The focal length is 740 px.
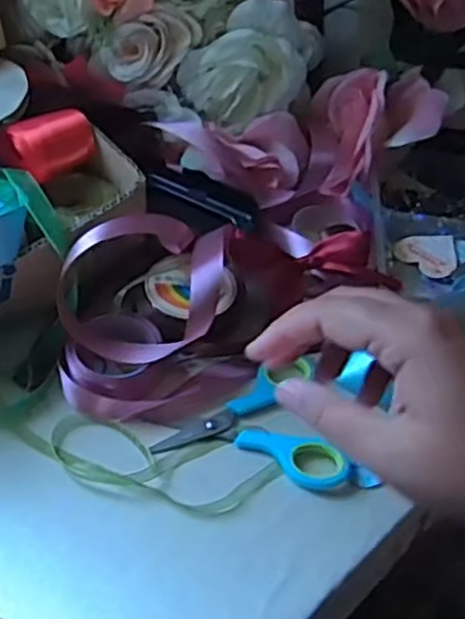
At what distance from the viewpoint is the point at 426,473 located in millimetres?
295

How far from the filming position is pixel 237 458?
1.374ft

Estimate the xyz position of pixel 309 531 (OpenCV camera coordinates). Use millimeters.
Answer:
(40, 118, 395)

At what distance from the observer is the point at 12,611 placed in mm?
345

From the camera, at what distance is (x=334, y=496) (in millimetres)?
407

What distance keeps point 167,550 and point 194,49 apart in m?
0.37

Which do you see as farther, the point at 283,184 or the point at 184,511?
the point at 283,184

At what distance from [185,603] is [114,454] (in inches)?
3.54

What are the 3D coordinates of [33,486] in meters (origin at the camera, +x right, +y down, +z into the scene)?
(-0.109, 0.097, 0.391)

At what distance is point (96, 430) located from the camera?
0.42 meters

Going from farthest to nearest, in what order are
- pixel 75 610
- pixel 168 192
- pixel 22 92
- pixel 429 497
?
pixel 168 192
pixel 22 92
pixel 75 610
pixel 429 497

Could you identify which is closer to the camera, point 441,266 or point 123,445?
point 123,445

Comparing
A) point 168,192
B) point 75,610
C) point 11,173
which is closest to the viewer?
point 75,610

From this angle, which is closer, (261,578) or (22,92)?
(261,578)

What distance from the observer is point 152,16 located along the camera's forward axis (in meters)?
0.54

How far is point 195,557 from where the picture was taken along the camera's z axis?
0.38 metres

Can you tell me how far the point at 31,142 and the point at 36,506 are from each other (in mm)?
225

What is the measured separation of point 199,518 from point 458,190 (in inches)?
13.65

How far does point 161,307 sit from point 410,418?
21.2cm

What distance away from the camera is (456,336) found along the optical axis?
0.30 m

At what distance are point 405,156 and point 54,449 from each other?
0.38 m

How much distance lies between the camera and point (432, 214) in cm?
58.4

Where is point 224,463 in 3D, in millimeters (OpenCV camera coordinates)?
(-5, 88, 416)
